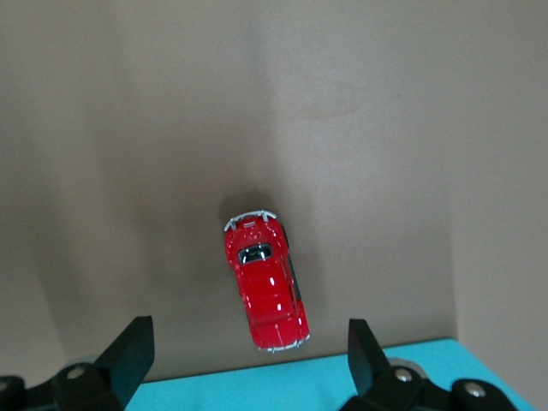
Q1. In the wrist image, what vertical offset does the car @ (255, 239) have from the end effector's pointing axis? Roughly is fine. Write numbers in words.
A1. Twenty-eight millimetres up.

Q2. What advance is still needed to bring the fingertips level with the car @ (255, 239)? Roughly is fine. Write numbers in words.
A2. Seventy-seven millimetres.

